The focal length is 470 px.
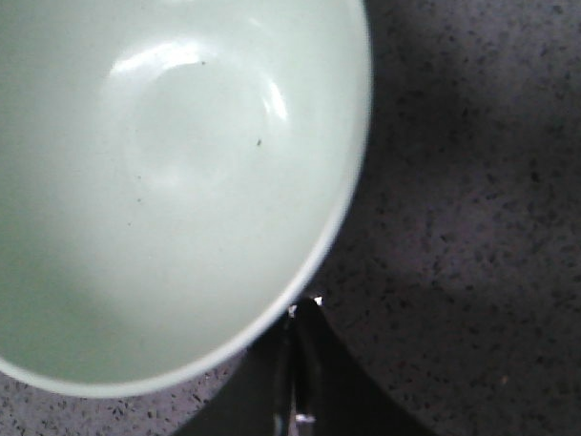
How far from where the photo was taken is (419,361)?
14.2cm

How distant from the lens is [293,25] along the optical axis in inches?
5.36

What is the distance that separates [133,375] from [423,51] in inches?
4.78

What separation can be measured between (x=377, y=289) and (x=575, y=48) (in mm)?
89

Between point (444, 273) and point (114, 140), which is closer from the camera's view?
point (444, 273)

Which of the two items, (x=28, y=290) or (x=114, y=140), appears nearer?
(x=28, y=290)

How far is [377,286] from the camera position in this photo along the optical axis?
146 mm

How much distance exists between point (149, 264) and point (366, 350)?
0.074 metres

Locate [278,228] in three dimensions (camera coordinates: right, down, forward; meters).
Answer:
(-0.004, 0.003, 0.142)

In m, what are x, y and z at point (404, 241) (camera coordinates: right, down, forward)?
(0.035, 0.007, 0.144)

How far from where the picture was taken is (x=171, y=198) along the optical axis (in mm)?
160

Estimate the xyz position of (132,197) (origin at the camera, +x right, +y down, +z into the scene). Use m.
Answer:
(-0.054, -0.007, 0.161)

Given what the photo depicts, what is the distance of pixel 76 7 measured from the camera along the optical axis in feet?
0.493

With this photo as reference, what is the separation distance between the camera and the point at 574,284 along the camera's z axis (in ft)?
0.431

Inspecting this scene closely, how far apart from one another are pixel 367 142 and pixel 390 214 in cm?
2.4

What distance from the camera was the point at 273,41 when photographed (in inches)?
5.78

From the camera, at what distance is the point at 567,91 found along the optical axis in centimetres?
13.3

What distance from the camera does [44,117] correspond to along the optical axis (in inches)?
6.06

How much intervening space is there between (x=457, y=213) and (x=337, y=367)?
76mm

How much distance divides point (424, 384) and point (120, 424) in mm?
106

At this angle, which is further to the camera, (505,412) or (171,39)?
(171,39)
